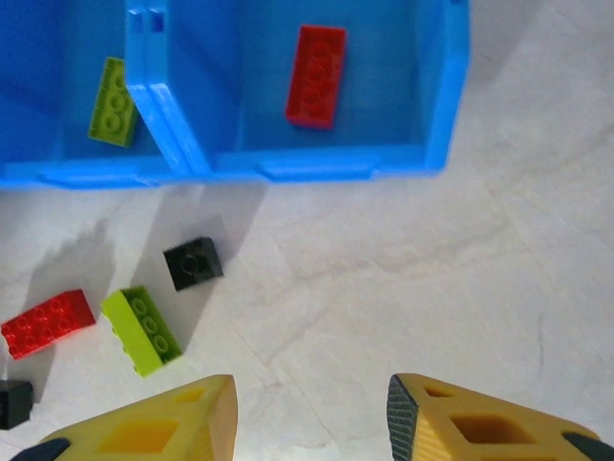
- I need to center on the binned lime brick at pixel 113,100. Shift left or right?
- left
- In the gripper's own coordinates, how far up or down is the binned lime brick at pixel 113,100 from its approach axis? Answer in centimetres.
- up 3.8 cm
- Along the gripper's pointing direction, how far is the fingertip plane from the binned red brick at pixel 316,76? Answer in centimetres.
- approx. 22.9 cm
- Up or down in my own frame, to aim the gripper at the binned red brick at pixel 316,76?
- up
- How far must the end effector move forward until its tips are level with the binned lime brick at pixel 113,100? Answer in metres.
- approx. 0.254 m
